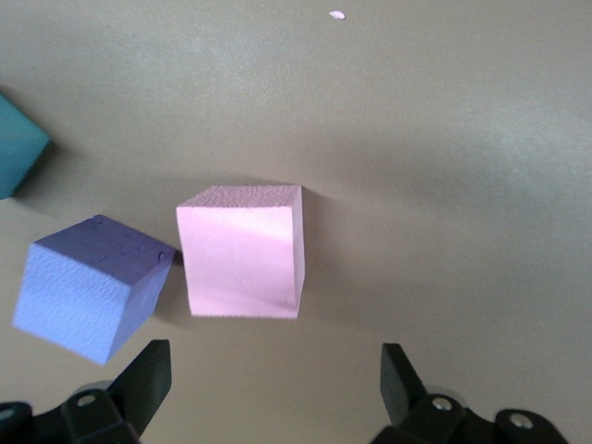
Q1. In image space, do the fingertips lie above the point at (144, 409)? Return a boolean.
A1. True

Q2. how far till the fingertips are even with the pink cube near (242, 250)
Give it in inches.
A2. 1.1

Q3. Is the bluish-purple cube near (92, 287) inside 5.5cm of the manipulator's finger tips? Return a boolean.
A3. False

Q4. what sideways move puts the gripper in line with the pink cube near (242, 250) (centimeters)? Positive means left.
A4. 1.9

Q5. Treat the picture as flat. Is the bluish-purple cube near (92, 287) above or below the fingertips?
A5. Above

